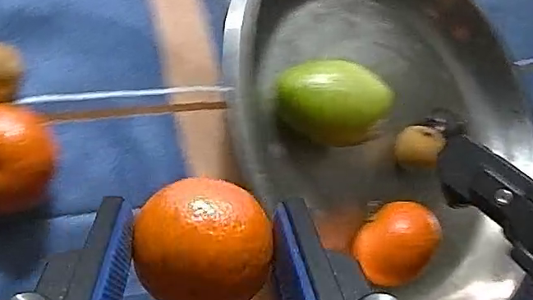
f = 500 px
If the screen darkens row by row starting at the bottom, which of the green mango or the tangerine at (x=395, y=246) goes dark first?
The tangerine.
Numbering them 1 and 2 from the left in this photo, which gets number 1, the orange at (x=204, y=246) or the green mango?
The orange.
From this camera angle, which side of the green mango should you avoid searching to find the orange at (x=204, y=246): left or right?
Right.
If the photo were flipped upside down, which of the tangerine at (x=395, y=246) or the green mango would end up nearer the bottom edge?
The green mango.
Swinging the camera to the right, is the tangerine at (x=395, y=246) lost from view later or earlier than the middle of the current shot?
Later.
